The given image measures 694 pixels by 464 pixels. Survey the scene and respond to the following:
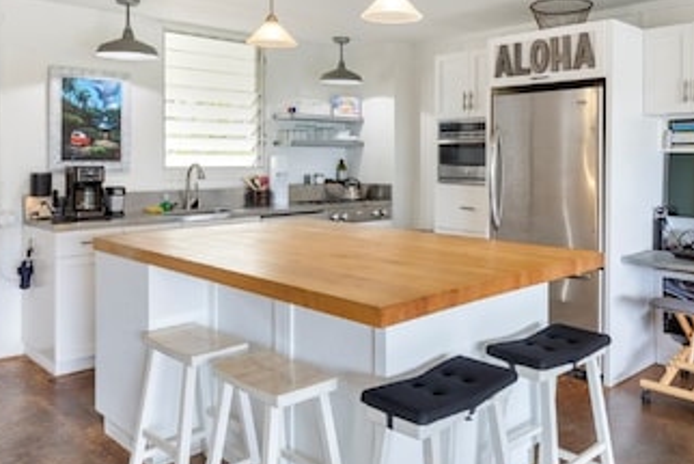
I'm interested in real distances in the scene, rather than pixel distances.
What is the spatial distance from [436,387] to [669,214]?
279 cm

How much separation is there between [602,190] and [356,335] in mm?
2081

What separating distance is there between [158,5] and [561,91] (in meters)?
2.99

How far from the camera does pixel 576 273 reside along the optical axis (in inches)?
87.5

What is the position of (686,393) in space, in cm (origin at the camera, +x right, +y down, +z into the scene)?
(183, 87, 317)

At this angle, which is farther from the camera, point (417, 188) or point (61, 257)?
point (417, 188)

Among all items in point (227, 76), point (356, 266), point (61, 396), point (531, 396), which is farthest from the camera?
point (227, 76)

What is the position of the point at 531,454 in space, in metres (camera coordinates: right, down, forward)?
(0.83, 0.97, 2.76)

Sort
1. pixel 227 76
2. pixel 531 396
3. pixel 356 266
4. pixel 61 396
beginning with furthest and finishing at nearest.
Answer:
pixel 227 76 → pixel 61 396 → pixel 531 396 → pixel 356 266

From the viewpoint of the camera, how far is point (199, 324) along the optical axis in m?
2.96

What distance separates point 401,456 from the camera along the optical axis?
2.19 metres

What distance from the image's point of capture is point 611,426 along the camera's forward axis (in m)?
3.13

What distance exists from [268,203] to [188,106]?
1052mm

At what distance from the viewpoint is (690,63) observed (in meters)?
3.37

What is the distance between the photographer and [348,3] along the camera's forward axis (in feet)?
14.2

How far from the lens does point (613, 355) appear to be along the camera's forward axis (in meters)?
3.63

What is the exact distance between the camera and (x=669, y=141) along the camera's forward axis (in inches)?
148

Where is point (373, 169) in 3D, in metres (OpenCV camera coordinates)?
(0.29, -0.63, 6.06)

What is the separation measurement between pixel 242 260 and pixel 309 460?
2.54 ft

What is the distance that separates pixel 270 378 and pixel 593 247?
2285 millimetres

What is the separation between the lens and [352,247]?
270 centimetres

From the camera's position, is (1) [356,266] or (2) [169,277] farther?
(2) [169,277]

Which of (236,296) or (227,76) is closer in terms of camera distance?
(236,296)
